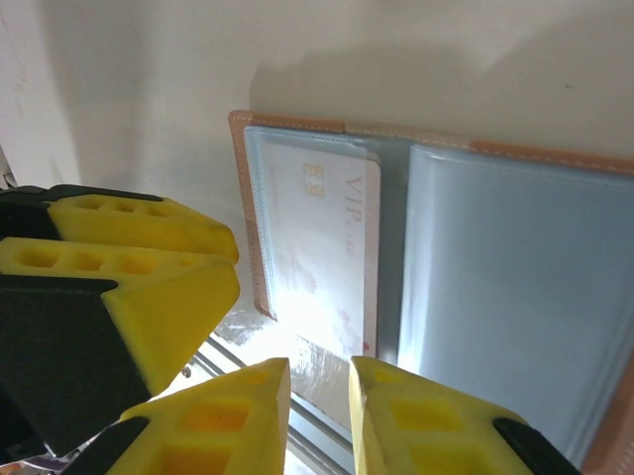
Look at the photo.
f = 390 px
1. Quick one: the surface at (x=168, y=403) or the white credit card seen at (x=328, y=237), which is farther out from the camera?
The white credit card seen at (x=328, y=237) is the farther one.
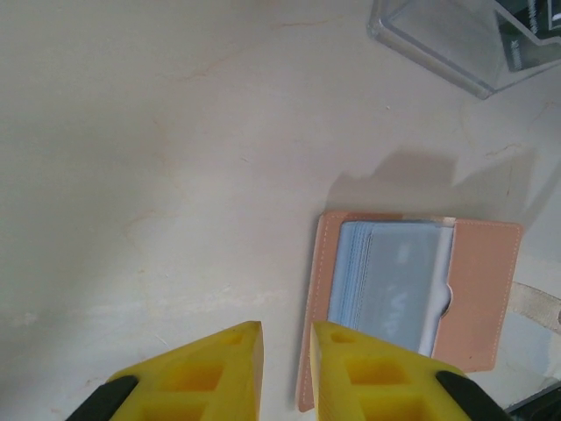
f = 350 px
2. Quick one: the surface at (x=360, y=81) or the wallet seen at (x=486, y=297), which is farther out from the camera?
The wallet seen at (x=486, y=297) is the farther one.
